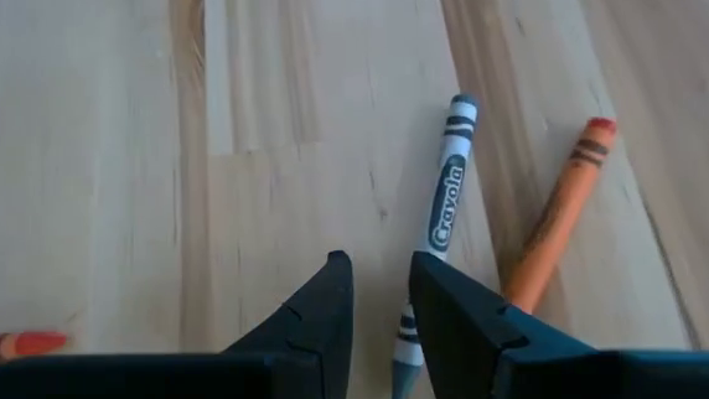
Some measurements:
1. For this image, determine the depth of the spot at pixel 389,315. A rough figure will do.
about 12 cm
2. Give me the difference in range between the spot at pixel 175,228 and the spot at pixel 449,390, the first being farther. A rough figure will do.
about 5 cm
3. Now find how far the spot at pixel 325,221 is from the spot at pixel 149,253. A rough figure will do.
about 6 cm
